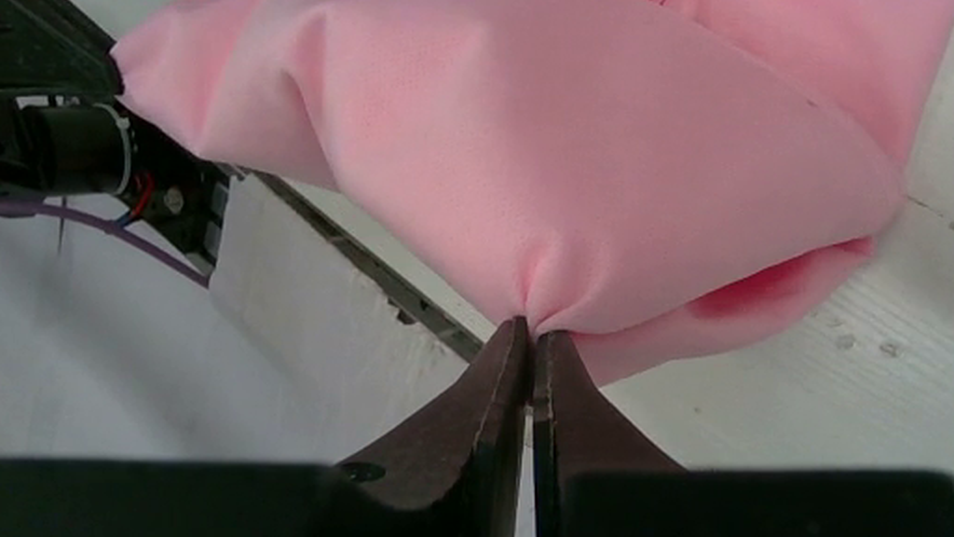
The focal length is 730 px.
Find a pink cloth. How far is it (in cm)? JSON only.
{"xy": [625, 81], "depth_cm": 19.8}
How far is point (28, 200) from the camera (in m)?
0.463
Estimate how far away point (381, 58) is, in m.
0.191
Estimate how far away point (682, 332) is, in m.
0.190
